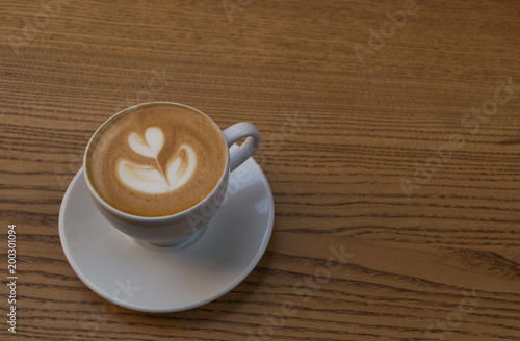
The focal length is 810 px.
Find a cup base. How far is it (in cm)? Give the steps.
Pixel: (174, 243)
Endpoints: (138, 243), (205, 230)
Span in pixels = √((205 − 138)² + (243 − 230)²) = 68 px
Real span ≈ 4.9 cm
Depth = focal length × real span / span in pixels = 810 × 4.9 / 68 = 58.4 cm
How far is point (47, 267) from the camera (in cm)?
57.9
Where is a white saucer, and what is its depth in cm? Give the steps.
Pixel: (172, 264)
Endpoints: (70, 262), (269, 235)
Span in pixels = √((269 − 70)² + (262 − 235)²) = 201 px
Real span ≈ 14.3 cm
Depth = focal length × real span / span in pixels = 810 × 14.3 / 201 = 57.6 cm
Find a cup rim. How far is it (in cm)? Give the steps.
Pixel: (159, 217)
Endpoints: (85, 182), (229, 154)
Span in pixels = √((229 − 85)² + (182 − 154)²) = 147 px
Real span ≈ 9.6 cm
Depth = focal length × real span / span in pixels = 810 × 9.6 / 147 = 52.9 cm
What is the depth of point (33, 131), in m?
0.655
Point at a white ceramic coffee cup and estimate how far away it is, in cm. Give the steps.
Pixel: (196, 212)
Endpoints: (119, 229), (258, 139)
Span in pixels = √((258 − 119)² + (229 − 139)²) = 166 px
Real span ≈ 11.1 cm
Depth = focal length × real span / span in pixels = 810 × 11.1 / 166 = 54.2 cm
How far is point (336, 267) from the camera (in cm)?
59.0
